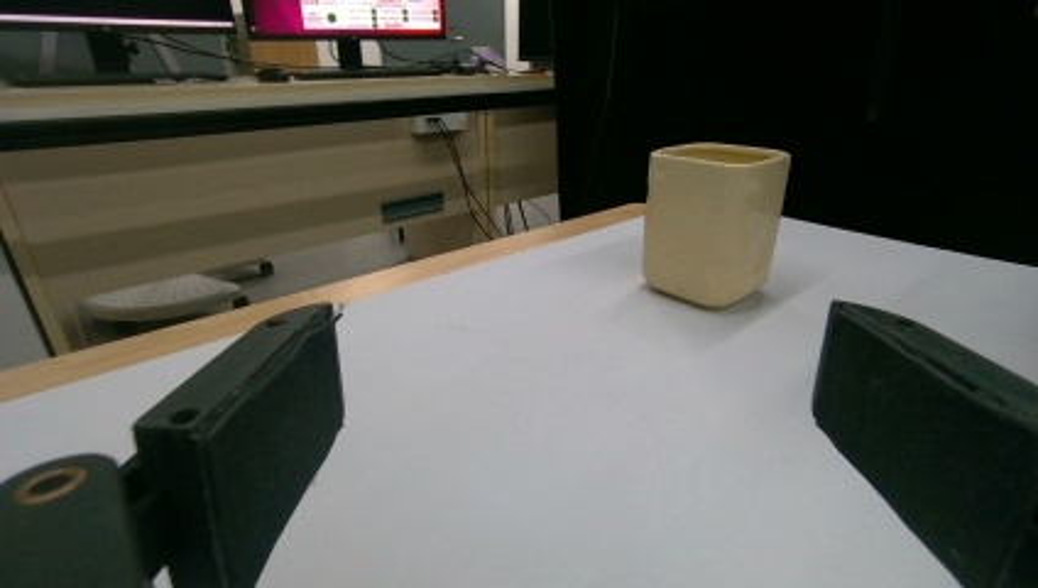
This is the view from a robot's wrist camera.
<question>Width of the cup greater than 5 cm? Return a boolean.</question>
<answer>true</answer>
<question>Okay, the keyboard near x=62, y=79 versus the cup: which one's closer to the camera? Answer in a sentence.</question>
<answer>The cup is closest.</answer>
